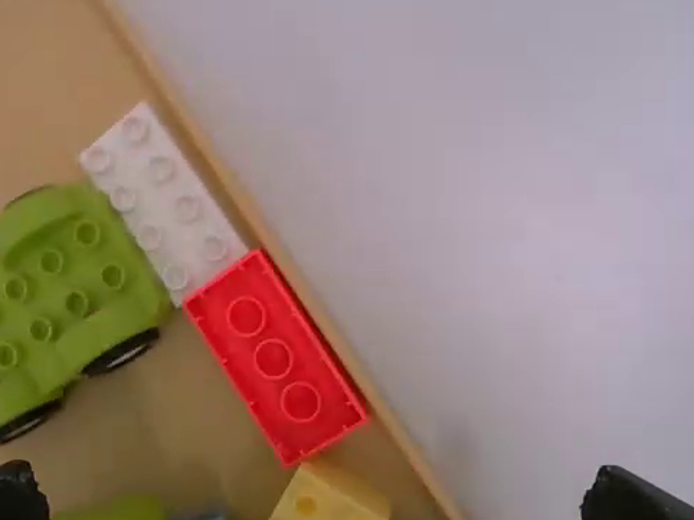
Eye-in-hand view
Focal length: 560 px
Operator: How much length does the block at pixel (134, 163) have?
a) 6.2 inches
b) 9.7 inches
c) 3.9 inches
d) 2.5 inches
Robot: d) 2.5 inches
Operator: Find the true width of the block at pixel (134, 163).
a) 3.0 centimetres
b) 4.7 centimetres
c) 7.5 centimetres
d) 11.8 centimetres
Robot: a) 3.0 centimetres
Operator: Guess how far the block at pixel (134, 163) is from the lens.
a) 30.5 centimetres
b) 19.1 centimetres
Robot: b) 19.1 centimetres
